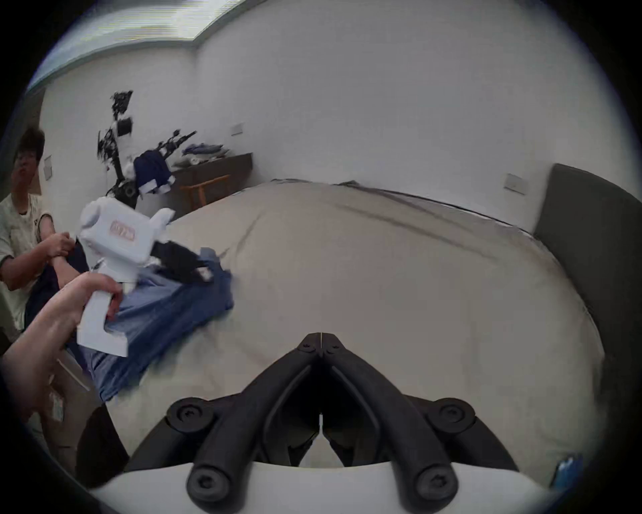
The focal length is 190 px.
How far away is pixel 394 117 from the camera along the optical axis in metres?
0.89

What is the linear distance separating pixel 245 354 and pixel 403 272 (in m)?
0.40

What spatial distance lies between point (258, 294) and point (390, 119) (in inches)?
46.55

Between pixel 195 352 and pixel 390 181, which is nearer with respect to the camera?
pixel 195 352

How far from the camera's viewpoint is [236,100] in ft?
4.06

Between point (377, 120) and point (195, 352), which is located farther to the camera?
point (377, 120)

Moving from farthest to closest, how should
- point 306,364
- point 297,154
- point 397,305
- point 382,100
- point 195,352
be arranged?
point 297,154 → point 382,100 → point 397,305 → point 195,352 → point 306,364

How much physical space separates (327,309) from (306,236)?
31.0cm

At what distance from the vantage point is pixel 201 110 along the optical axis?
1.45 m

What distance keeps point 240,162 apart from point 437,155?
58.78 inches

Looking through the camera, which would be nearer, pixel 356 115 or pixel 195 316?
pixel 195 316

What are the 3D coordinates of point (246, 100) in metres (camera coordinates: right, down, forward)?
(-0.645, -1.365, 1.208)

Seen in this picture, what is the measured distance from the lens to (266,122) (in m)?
1.26

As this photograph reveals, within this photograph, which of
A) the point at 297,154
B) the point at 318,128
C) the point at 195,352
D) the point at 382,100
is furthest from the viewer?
the point at 297,154

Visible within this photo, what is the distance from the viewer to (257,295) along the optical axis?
397mm

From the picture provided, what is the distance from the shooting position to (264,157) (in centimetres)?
145.2

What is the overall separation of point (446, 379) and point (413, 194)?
112.6cm

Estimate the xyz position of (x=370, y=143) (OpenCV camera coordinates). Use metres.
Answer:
(0.316, -0.724, 1.046)

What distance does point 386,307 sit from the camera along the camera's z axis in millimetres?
363

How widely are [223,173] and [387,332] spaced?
155.5 centimetres

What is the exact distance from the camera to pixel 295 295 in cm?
39.8

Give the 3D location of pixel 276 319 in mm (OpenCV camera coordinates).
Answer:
(-85, 118, 343)

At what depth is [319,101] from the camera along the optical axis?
1.02 m
